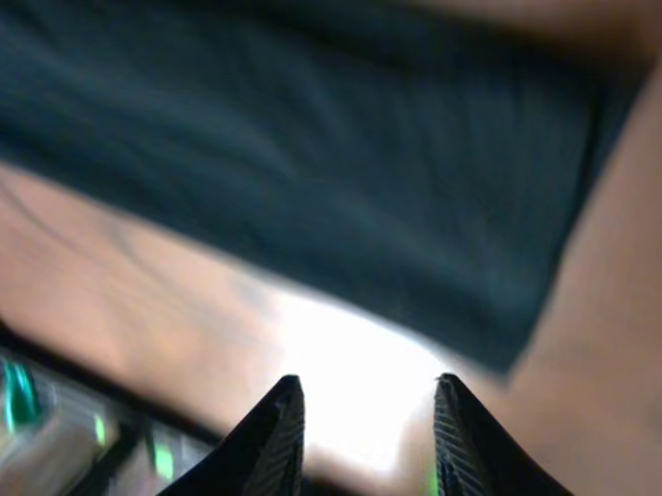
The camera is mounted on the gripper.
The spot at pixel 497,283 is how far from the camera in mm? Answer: 201
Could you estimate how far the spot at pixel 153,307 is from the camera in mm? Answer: 319
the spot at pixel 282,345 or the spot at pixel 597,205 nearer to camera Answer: spot at pixel 597,205
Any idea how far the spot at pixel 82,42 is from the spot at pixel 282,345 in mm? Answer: 194
